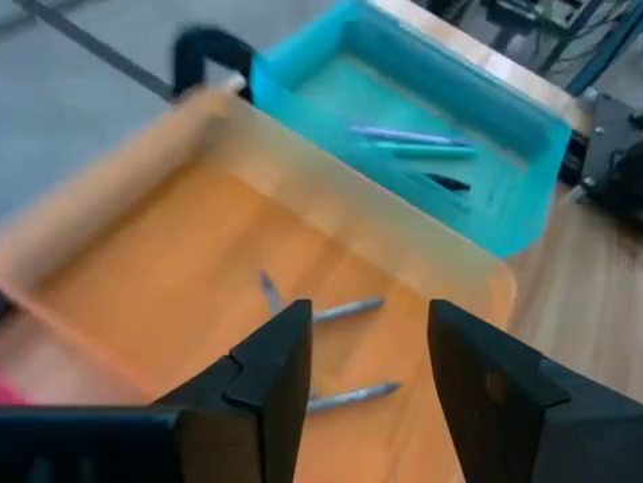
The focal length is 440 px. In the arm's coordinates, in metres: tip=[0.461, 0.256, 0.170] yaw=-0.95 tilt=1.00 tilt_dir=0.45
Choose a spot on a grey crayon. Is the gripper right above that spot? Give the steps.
Grey crayon: at (322, 404)
Where the gripper would land: (276, 455)
Gap right in the picture ~ 0.026 m
Gap up in the picture ~ 0.029 m
Picture right, in the arm's axes = (cos(yaw), sin(yaw)) = (cos(-0.95), sin(-0.95)) = (0.582, -0.813)
Picture up, in the arm's axes = (-sin(yaw), cos(yaw)) = (0.813, 0.582)
Move = gap right * picture right + gap up * picture up = 0.026 * (0.582, -0.813) + 0.029 * (0.813, 0.582) = (0.039, -0.004) m
Goal = tip + move = (0.461, 0.256) + (0.039, -0.004) = (0.500, 0.252) m
Length of the move = sqrt(0.039**2 + (-0.004)**2) = 0.039 m
Lined up (within 0.02 m)? 0.039 >= 0.02, so no
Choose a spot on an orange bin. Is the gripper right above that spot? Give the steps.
Orange bin: at (217, 202)
Where the gripper would land: (276, 455)
Gap right in the picture ~ -0.060 m
Gap up in the picture ~ 0.169 m
Picture right, in the arm's axes = (cos(yaw), sin(yaw)) = (cos(-0.95), sin(-0.95)) = (0.582, -0.813)
Picture up, in the arm's axes = (-sin(yaw), cos(yaw)) = (0.813, 0.582)
Move = gap right * picture right + gap up * picture up = -0.060 * (0.582, -0.813) + 0.169 * (0.813, 0.582) = (0.102, 0.147) m
Goal = tip + move = (0.461, 0.256) + (0.102, 0.147) = (0.563, 0.403) m
Length of the move = sqrt(0.102**2 + 0.147**2) = 0.179 m
Lined up (within 0.02 m)? 0.179 >= 0.02, so no
